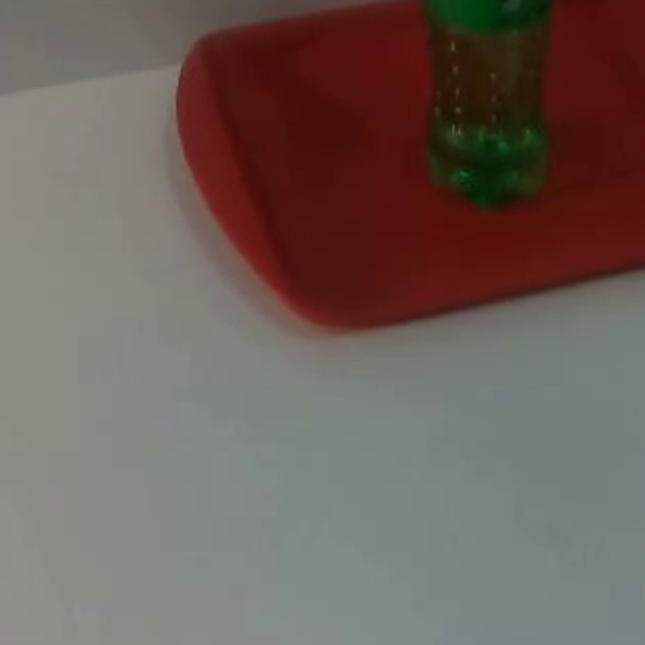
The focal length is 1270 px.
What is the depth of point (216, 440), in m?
0.538
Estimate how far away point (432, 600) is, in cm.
48.7
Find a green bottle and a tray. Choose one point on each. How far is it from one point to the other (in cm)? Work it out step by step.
Green bottle: pixel (488, 30), depth ≈ 56.1 cm
Tray: pixel (299, 110), depth ≈ 68.6 cm
Gap across the image ≈ 10.1 cm
Depth gap = 68.6 - 56.1 = 12.5 cm
Straight-line distance = √(gap across the image² + depth gap²) = √(10.1² + 12.5²) = 16.1 cm
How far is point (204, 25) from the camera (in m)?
0.708
